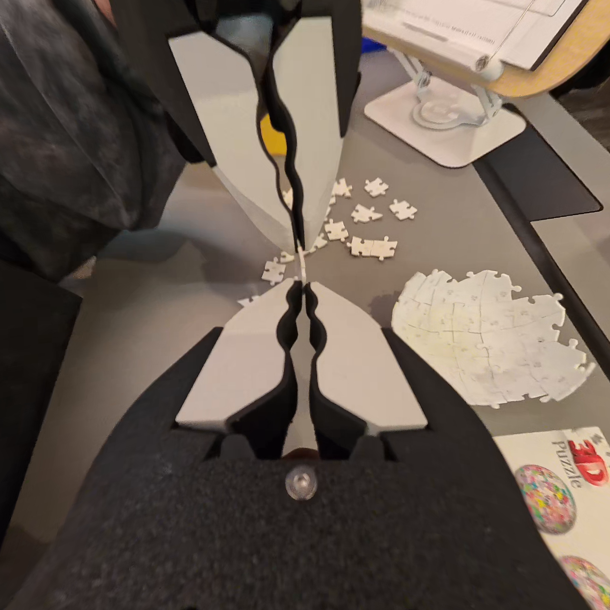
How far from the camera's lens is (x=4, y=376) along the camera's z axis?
10.42 inches

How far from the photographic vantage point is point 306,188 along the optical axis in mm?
123

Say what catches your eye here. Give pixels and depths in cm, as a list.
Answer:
- white stand [442,128]: 41.9 cm

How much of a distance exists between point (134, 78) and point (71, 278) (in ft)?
1.04

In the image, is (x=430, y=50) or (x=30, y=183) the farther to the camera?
(x=430, y=50)

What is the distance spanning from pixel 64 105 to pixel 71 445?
30.7 centimetres

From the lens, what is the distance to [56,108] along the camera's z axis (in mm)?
167

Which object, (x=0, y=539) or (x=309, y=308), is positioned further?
(x=0, y=539)

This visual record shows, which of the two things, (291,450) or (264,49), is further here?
(291,450)

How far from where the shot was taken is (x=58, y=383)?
0.30 m

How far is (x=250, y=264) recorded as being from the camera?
0.35 m

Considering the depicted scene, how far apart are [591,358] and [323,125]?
331 mm

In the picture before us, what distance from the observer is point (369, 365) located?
0.08 metres

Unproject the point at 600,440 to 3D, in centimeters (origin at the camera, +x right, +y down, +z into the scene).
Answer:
(25.5, 11.7, 22.1)

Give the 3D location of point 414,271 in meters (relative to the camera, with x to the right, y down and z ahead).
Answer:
(0.135, -0.041, 0.315)

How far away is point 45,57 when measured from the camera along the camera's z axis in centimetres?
15.2

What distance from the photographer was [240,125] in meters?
0.11

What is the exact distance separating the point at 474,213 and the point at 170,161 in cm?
36.8
